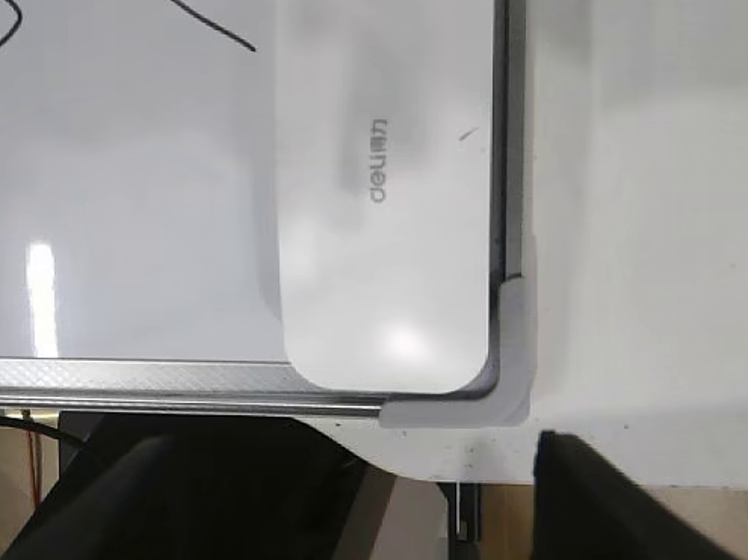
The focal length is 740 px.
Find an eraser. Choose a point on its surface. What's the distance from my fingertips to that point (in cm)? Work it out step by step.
Where the fingertips would meet: at (354, 484), depth ≈ 12.1 cm
Eraser: at (389, 192), depth ≈ 20.9 cm
Forward = object depth - fingertip depth = 20.9 - 12.1 = 8.8 cm
Right of the fingertips ≈ 0.9 cm
Down from the fingertips ≈ -6.4 cm
Straight-line distance = sqrt(forward^2 + right^2 + down^2) = sqrt(8.8^2 + 0.9^2 + (-6.4)^2) = 10.9 cm
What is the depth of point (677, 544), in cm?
8.4
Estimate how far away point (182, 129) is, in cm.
25.1
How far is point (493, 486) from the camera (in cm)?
27.0
